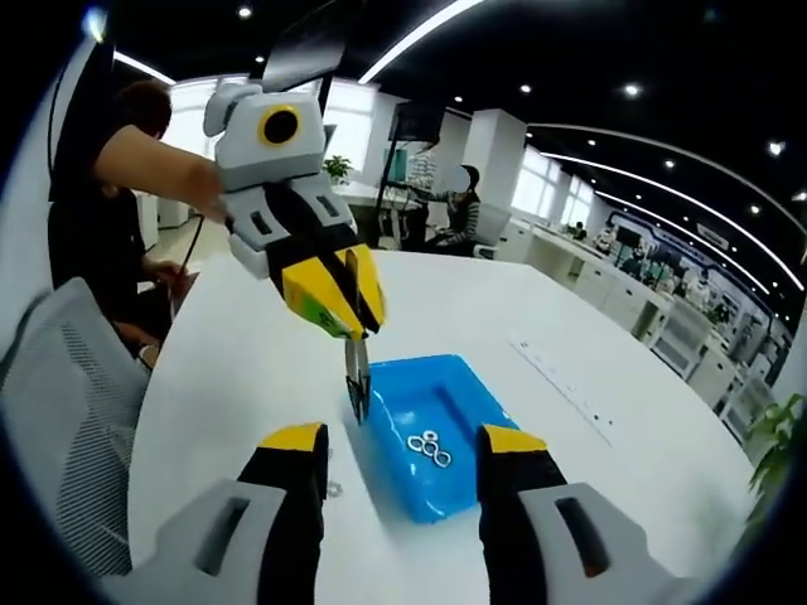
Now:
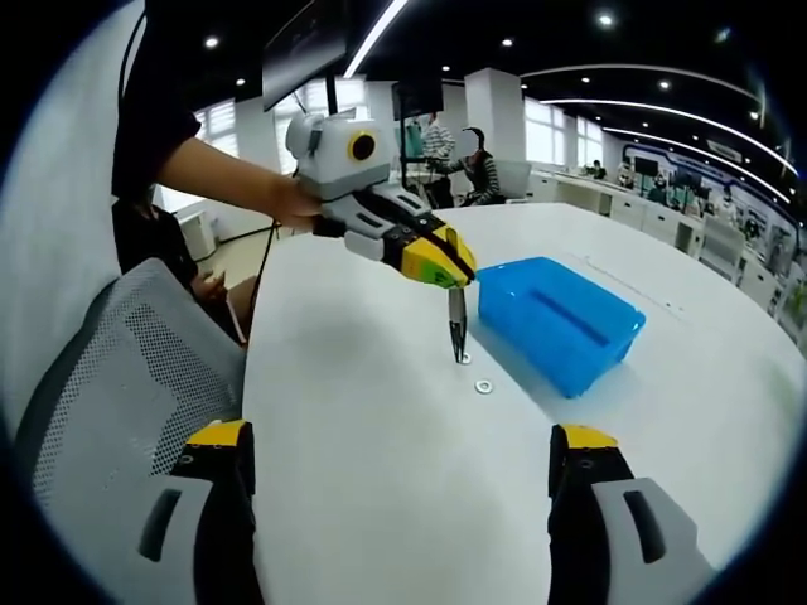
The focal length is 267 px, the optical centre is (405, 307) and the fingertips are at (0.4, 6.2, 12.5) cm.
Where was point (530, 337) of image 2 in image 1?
[396, 453]
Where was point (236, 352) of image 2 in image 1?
[139, 382]
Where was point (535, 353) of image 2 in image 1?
[398, 470]
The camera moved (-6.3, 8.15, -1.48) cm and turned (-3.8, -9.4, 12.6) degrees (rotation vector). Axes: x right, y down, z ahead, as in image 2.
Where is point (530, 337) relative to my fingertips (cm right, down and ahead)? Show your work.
Match in image 1: (396, 453)
Lens distortion: too large to triangulate
Depth: about 22.6 cm
Right of the camera: about 11.5 cm
Down from the camera: about 2.7 cm
Offset = (right, down, depth) - fingertips = (11.5, 2.7, 22.6) - (0.4, 6.2, 12.5) = (11.1, -3.5, 10.1) cm
Would closing now pinch that exact spot? no
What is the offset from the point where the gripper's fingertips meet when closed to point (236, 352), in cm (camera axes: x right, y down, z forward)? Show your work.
Match in image 1: (139, 382)
Lens distortion: too large to triangulate
Depth: about 25.7 cm
Right of the camera: about -19.2 cm
Down from the camera: about 5.1 cm
Offset = (right, down, depth) - fingertips = (-19.2, 5.1, 25.7) - (0.4, 6.2, 12.5) = (-19.6, -1.1, 13.2) cm
Would closing now pinch that exact spot? no
